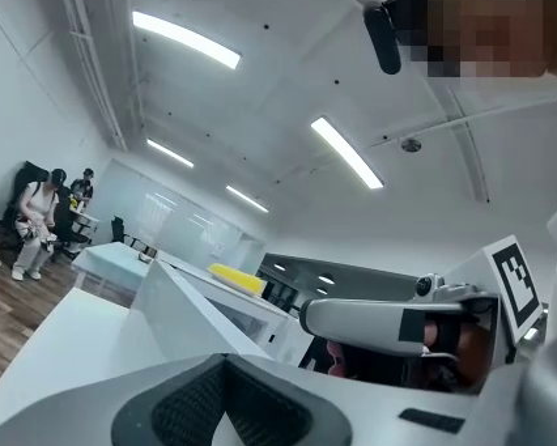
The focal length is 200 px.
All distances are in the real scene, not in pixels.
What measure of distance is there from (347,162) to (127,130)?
5.29 meters

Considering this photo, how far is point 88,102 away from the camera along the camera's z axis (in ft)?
8.07

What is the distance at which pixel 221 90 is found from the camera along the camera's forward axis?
3144 mm

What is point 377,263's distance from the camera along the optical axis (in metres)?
3.38

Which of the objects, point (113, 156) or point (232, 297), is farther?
point (113, 156)

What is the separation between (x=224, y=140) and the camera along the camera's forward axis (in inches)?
177.63

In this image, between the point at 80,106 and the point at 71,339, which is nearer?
the point at 71,339

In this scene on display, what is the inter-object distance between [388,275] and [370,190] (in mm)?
1847

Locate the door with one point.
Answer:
(168, 314)

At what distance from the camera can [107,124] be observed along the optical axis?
3238mm

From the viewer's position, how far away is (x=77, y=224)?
2296 millimetres

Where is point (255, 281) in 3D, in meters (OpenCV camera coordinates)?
(-0.060, 0.163, 0.534)

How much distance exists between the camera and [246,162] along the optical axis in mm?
5090

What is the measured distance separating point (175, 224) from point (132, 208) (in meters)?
1.24

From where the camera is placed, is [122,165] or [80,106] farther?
[122,165]

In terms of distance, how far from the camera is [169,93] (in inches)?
134.57

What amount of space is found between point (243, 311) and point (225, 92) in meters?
3.79

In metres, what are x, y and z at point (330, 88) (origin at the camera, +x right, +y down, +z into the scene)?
(0.753, -1.792, 2.537)
